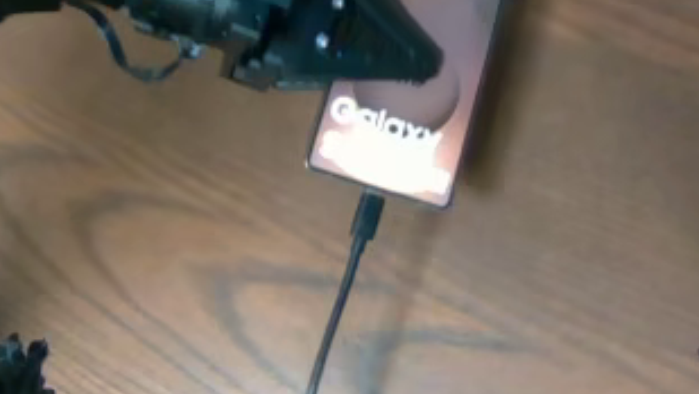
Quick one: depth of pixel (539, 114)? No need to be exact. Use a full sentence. Along the camera's viewing axis, pixel (539, 114) is 430 millimetres out.
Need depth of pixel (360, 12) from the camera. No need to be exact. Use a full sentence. The photo places pixel (360, 12) at a depth of 334 millimetres.
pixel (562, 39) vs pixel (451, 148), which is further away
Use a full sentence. Of pixel (562, 39) and pixel (451, 148), the one with the larger depth is pixel (562, 39).
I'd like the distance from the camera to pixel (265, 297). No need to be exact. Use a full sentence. The z-distance from the camera to pixel (265, 297) is 439 millimetres.
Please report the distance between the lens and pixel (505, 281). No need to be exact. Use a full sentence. Measured from the camera, pixel (505, 281) is 410 millimetres away.
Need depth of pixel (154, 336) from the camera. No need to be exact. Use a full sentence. In this image, the depth of pixel (154, 336) is roughly 449 millimetres.
